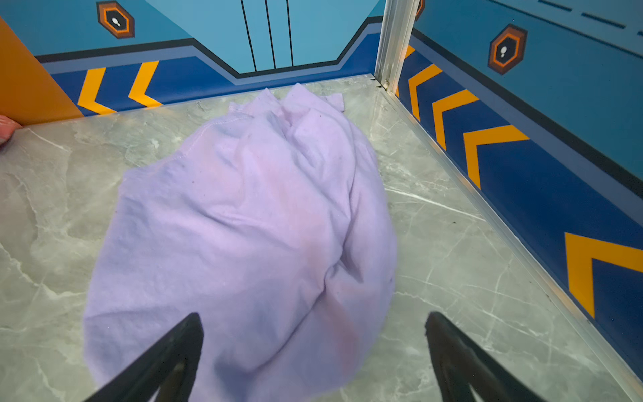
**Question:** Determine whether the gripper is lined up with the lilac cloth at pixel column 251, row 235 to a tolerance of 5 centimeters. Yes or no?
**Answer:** No

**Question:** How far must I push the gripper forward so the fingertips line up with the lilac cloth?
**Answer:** 12.1 centimeters

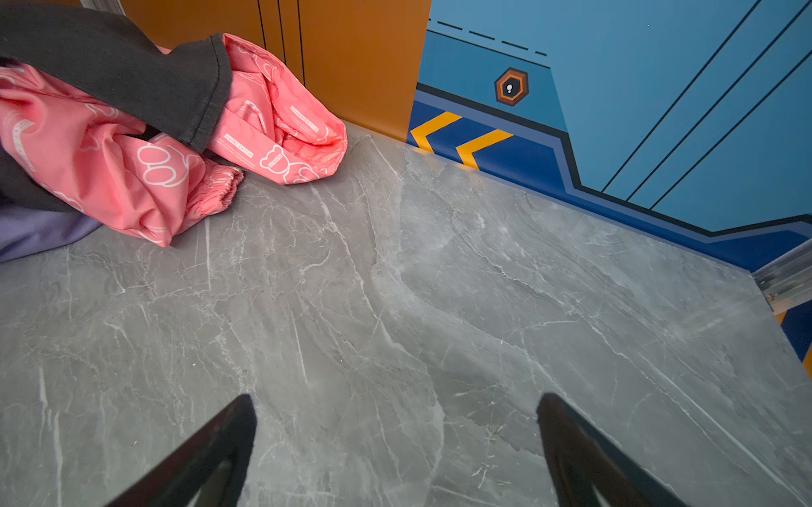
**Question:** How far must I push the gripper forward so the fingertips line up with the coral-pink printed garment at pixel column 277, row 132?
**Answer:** 34.2 centimeters

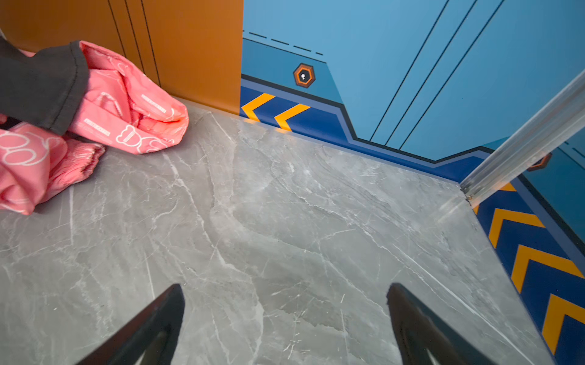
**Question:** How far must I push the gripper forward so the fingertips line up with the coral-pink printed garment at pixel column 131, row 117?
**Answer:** 30.3 centimeters

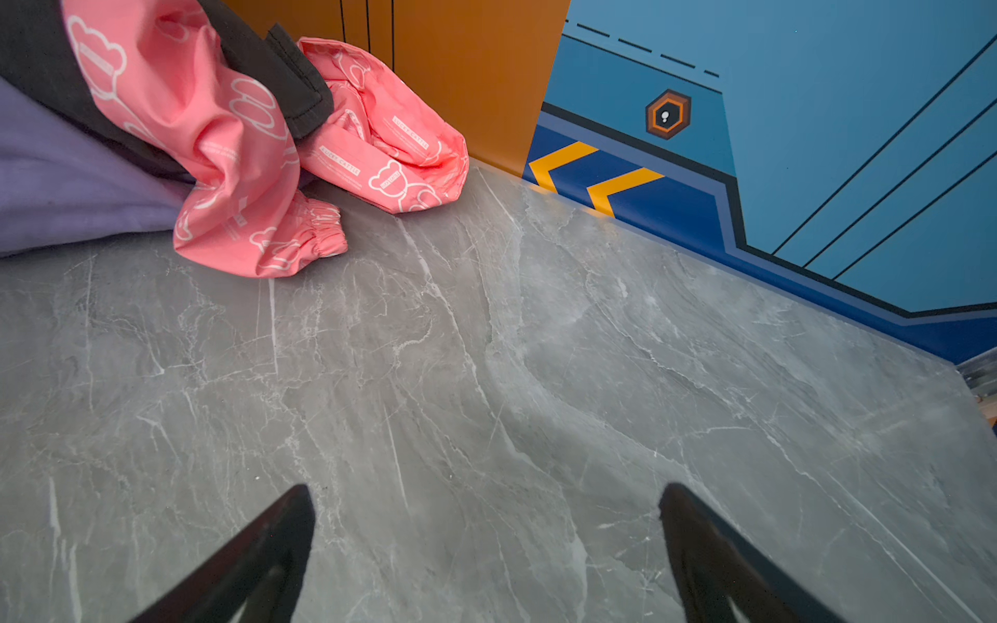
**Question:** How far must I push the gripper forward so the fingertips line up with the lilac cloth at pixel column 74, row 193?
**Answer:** 19.1 centimeters

